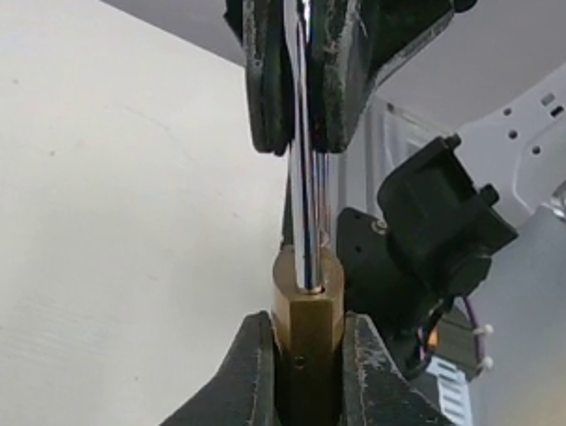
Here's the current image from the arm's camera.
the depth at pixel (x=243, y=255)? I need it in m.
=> Approximately 0.552 metres
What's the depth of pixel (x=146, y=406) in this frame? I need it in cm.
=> Approximately 42.9 centimetres
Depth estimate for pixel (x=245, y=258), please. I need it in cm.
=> Approximately 55.0 centimetres
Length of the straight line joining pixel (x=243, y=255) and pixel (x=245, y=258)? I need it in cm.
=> Approximately 0.4 centimetres
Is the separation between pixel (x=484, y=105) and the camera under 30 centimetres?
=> Nope
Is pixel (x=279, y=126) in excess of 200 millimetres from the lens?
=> Nope
